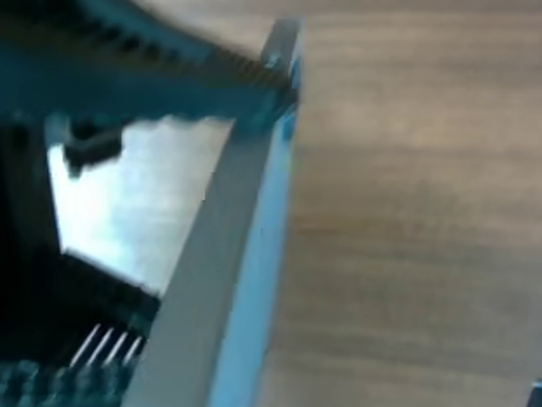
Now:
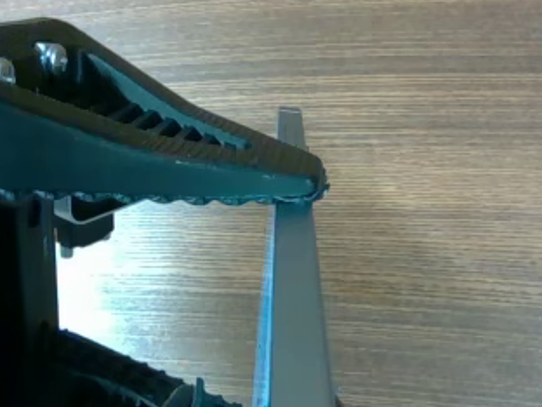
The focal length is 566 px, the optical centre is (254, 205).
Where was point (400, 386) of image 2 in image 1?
[400, 319]
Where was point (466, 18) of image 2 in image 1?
out of view
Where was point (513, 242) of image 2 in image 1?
[518, 182]
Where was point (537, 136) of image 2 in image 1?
out of view
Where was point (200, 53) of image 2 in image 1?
out of view
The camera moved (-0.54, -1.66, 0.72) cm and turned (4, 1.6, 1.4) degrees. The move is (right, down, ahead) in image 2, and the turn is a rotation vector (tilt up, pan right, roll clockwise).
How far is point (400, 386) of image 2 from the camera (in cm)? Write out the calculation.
In image 1: (400, 319)
Lens distortion: small
Without the rotation = (400, 319) rotated by (-4, -1.6, -1.4) degrees = (389, 356)
Disparity in y = 356 - 386 = -30 px
Pixels from centre = 356 - 205 = 151 px
Depth = (focal length * move down - pixels from centre * move ahead) / disparity = (566 * (-1.66) - 151 * 0.72) / (-30) = (-939.56 - 108.72) / (-30) = -1048.28 / (-30) = 34.9 cm
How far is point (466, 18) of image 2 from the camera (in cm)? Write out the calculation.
In image 1: out of view, so can't triangulate
Estimated depth ≈ 39.2 cm
